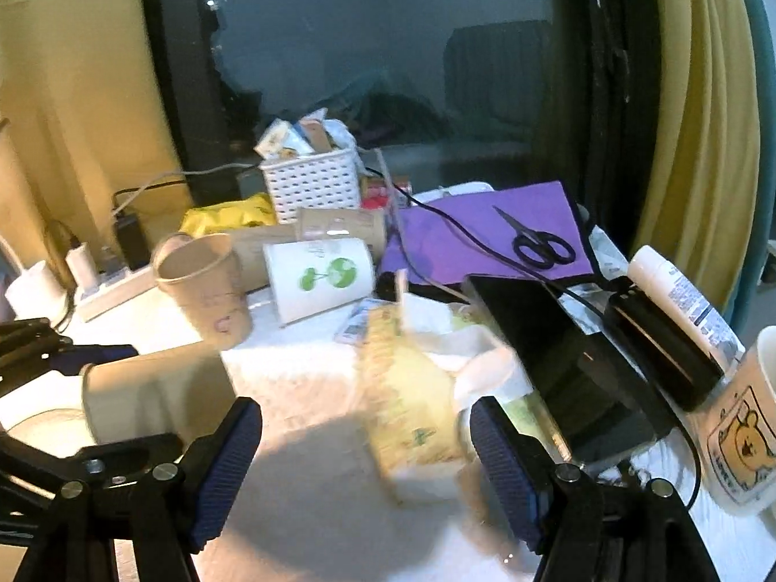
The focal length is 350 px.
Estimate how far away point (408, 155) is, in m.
0.619
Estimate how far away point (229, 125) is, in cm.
43.2
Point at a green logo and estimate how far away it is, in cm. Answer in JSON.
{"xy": [342, 271], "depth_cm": 28.2}
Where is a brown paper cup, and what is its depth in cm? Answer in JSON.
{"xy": [176, 390], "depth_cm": 14.8}
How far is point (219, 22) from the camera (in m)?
0.340
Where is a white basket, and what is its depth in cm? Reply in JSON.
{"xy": [320, 180], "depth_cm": 35.6}
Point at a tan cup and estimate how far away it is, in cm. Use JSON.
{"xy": [215, 274], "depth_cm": 24.7}
